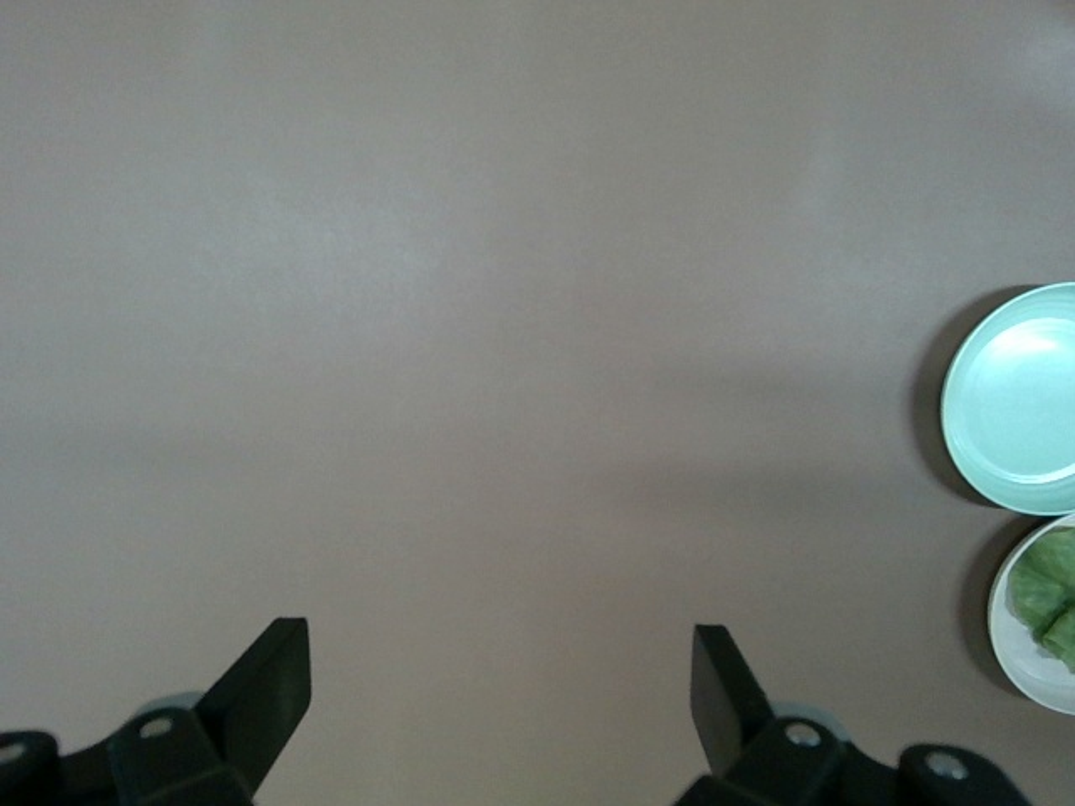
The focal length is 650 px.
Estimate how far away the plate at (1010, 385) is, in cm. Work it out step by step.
Actual size ≈ 17.5 cm
Edges: (1007, 303), (1007, 507)
Size in the image = 507 - 303 = 204 px
Depth = focal length × actual size / size in the image = 650 × 17.5 / 204 = 55.8 cm
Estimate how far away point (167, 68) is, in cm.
53.5
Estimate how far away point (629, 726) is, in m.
0.614
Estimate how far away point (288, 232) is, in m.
0.553
